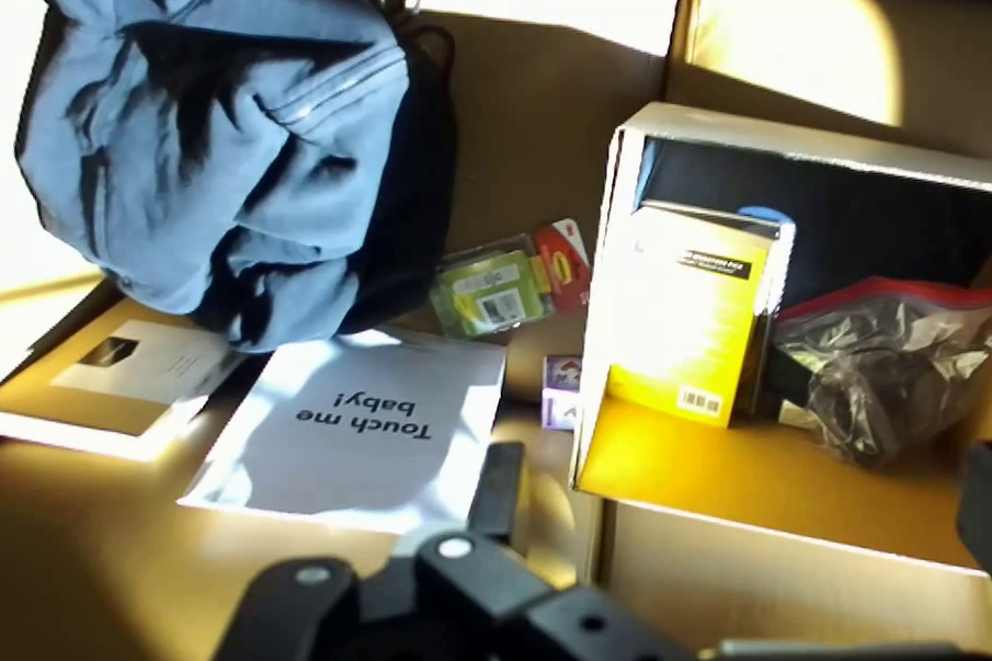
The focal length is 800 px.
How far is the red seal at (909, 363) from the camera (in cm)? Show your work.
Physical size: about 17.5 cm
Edges: (907, 281), (913, 449)
Size in the image = sqrt((913 - 907)^2 + (449 - 281)^2) = 168 px
Distance from the camera = focal length * physical size / size in the image = 800 * 17.5 / 168 = 83.3 cm
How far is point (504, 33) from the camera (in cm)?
80.3
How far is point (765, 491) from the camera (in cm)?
76.4
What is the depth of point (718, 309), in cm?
81.0
